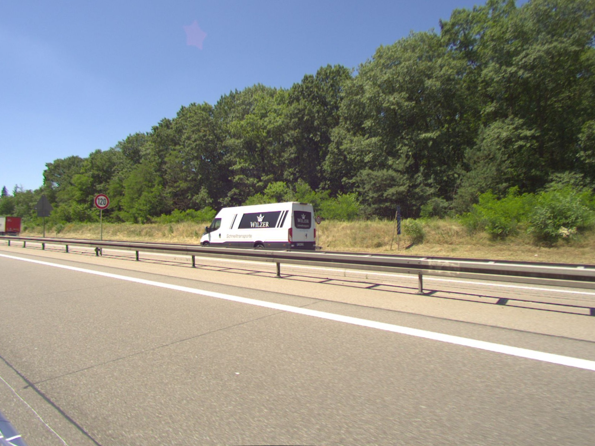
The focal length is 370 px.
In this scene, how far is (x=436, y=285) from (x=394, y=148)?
36631 millimetres

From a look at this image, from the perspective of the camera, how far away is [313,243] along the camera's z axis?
15662mm

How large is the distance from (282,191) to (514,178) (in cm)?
2419

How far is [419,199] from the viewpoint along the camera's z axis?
39.3 meters

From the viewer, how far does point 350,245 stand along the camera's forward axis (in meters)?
15.6

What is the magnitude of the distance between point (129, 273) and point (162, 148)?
2621 inches

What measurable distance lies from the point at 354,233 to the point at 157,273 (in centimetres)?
829

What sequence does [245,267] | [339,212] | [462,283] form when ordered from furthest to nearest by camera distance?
[339,212], [245,267], [462,283]

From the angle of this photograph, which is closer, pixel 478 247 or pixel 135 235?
pixel 478 247

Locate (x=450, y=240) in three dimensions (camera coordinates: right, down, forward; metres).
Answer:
(11.03, 1.24, 27.50)

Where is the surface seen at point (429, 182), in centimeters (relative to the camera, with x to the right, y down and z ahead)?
(1351, -408, 3898)

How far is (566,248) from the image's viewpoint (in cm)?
2319

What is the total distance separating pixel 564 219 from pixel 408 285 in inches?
794

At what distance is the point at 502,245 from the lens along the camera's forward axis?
25342 mm

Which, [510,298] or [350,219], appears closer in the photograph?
[510,298]

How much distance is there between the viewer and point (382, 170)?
148ft

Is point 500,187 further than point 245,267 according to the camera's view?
Yes

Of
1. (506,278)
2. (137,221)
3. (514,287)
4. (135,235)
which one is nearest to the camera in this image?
(506,278)

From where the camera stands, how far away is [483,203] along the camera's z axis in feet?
101

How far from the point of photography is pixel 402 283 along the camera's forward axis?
931 cm

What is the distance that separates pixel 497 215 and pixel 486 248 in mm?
2442

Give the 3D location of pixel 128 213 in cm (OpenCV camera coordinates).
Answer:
(-3338, -189, 7141)

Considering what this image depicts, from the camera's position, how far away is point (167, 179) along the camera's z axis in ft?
229
